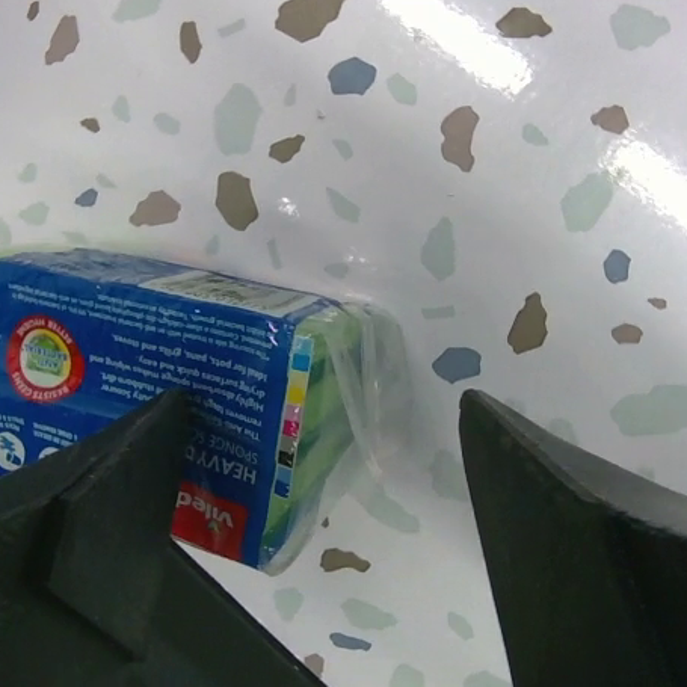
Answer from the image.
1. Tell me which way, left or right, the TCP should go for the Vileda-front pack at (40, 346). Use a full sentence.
In this image, the Vileda-front pack at (40, 346) sits on the gripper's left.
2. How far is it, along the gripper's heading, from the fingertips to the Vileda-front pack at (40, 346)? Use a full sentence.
To be level with the Vileda-front pack at (40, 346), the gripper must still advance 1.7 centimeters.
